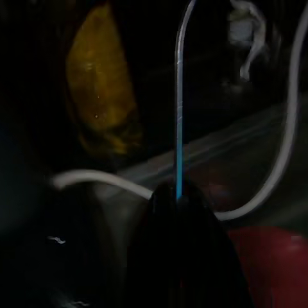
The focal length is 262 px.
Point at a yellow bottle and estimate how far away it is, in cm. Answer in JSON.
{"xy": [99, 96], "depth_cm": 30.2}
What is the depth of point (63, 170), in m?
0.308
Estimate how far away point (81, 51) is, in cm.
27.4
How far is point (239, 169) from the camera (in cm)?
37.5
